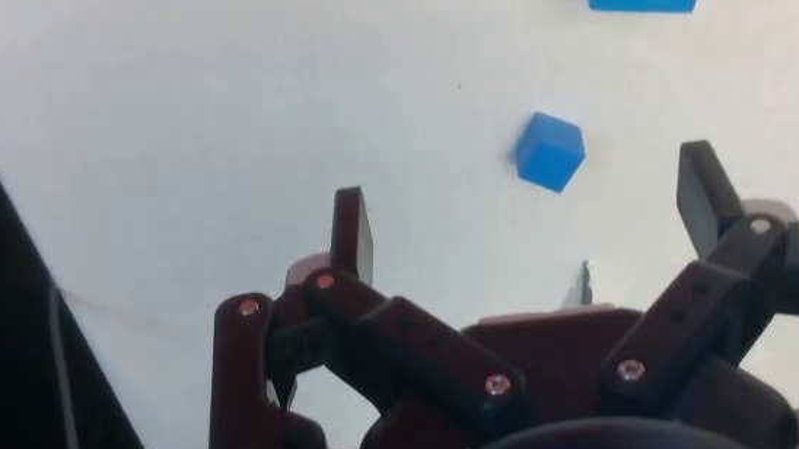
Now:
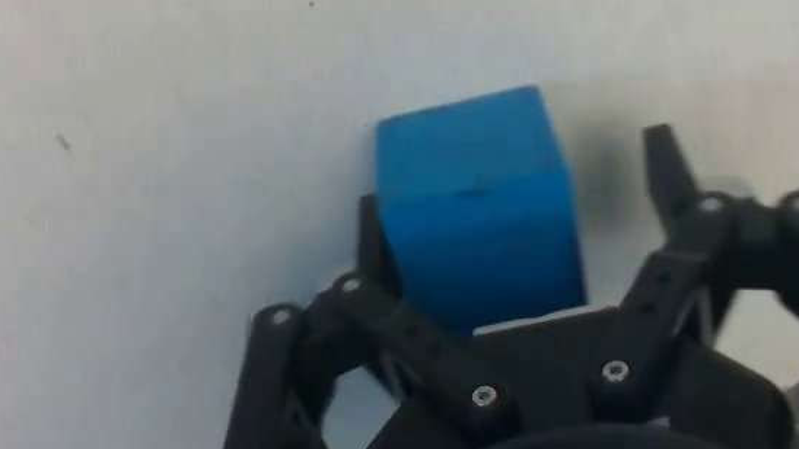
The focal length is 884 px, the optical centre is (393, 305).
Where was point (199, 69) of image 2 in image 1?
out of view
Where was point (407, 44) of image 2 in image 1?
out of view
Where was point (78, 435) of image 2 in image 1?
[308, 19]
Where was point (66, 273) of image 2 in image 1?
out of view
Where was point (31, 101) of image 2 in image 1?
out of view
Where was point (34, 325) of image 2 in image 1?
out of view
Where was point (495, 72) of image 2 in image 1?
out of view
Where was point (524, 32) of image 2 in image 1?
out of view
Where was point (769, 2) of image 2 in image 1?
out of view
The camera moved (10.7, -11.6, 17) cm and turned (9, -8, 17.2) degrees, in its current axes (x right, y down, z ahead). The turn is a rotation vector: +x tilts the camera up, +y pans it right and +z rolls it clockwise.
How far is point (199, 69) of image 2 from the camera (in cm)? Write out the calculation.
Same point in image 1: out of view, so can't triangulate
Depth ≈ 24.8 cm
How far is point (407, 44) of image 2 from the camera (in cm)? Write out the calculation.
Same point in image 1: out of view, so can't triangulate
Depth ≈ 24.6 cm
